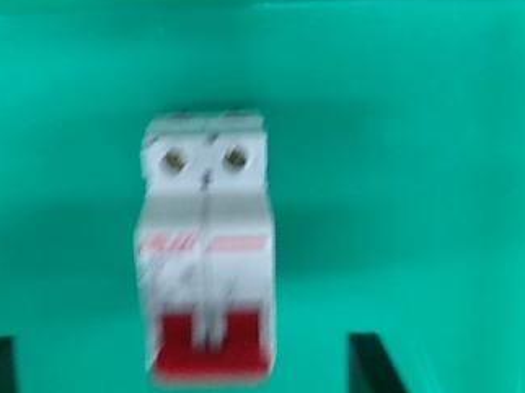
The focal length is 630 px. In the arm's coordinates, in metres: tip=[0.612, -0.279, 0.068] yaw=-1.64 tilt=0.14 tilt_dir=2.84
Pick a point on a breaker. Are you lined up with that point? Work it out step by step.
Breaker: at (206, 266)
Going straight down, the gripper lands at: (183, 333)
Error right in the picture ~ 0.007 m
Error up in the picture ~ 0.019 m
Picture right, in the arm's axes = (cos(yaw), sin(yaw)) = (cos(-1.64), sin(-1.64)) = (-0.069, -0.998)
Picture up, in the arm's axes = (-sin(yaw), cos(yaw)) = (0.998, -0.069)
Move = error right * picture right + error up * picture up = 0.007 * (-0.069, -0.998) + 0.019 * (0.998, -0.069) = (0.018, -0.008) m
New position = tip + move = (0.612, -0.279) + (0.018, -0.008) = (0.630, -0.287) m
Distance to move = sqrt(0.018**2 + (-0.008)**2) = 0.01970 m
Lined up (within 0.02 m)? 0.01970 < 0.02, so yes
